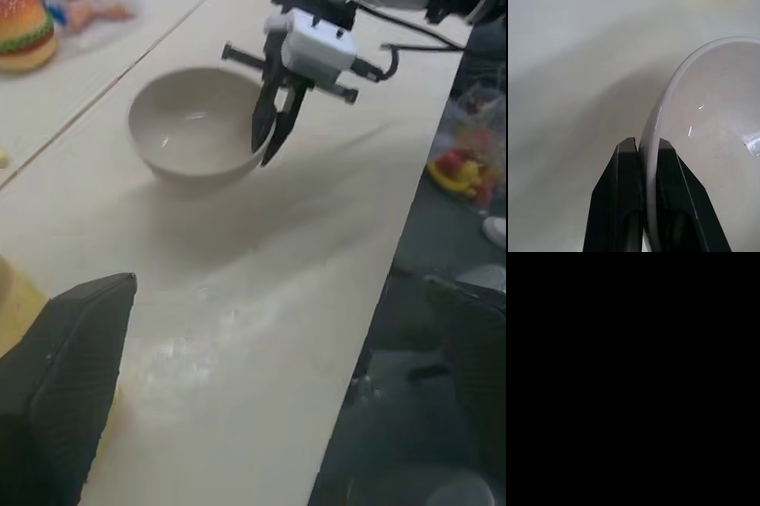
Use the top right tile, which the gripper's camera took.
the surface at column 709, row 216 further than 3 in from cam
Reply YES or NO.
NO
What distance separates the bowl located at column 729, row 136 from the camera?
14.4 cm
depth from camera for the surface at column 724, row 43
8.8 cm
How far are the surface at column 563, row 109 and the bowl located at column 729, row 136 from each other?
12.8 cm
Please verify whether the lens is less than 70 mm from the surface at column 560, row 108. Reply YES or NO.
NO
